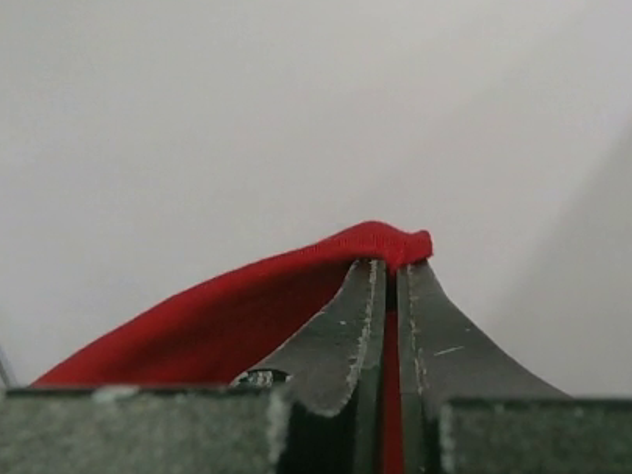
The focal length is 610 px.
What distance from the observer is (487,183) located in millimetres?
624

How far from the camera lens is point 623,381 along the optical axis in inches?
25.01

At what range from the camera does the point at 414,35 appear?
600mm

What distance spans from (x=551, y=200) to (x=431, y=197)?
12.9cm

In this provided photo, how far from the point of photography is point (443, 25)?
0.588 metres

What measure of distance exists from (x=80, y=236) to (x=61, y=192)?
60 mm

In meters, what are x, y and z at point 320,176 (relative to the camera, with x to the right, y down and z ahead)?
(0.006, -0.064, 0.677)

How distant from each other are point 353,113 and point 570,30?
0.770ft

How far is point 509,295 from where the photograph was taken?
0.650 metres

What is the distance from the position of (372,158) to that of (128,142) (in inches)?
11.59

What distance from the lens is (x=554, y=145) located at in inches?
23.33

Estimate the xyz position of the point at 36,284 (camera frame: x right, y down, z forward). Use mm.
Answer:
(-378, 68, 852)

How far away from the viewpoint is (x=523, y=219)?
2.044 ft

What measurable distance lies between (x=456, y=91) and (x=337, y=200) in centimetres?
17.8

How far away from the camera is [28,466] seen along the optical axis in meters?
0.039

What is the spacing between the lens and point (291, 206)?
2.296ft

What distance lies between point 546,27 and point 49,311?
728mm

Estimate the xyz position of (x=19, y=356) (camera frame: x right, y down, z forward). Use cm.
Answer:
(-42.3, 17.4, 89.7)
